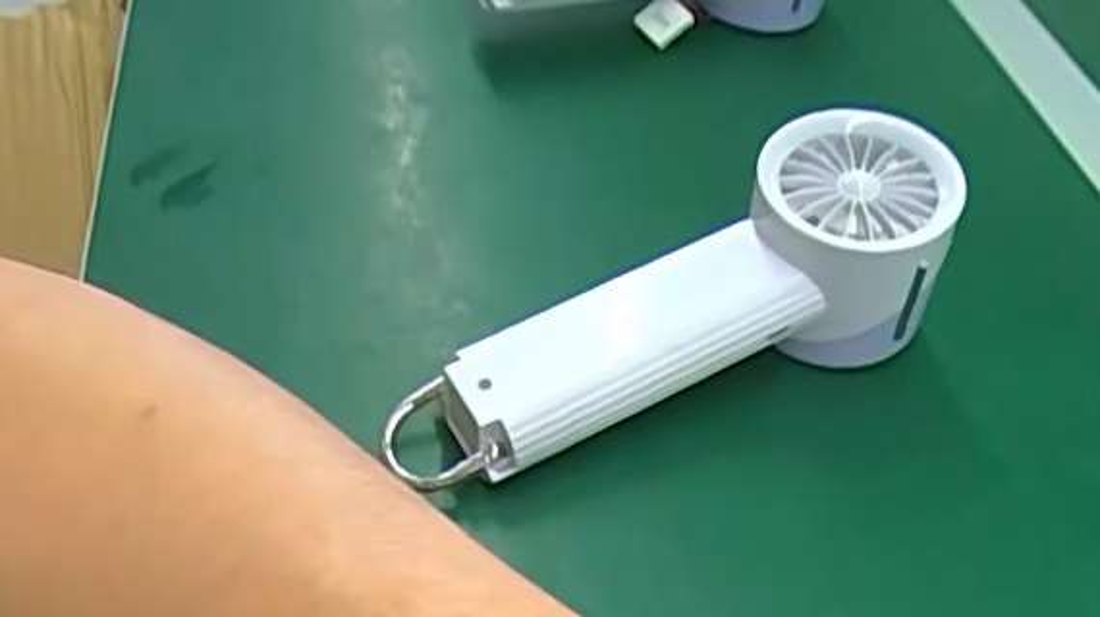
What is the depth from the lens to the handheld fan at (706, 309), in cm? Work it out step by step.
Opposite edges: (427, 489), (938, 137)
Actual size across the line of sight ~ 19.5 cm
Apparent size = sqrt((938 - 427)**2 + (489 - 137)**2) = 621 px
Focal length ~ 1090 px
Depth = focal length * actual size / apparent size = 1090 * 19.5 / 621 = 34.2 cm
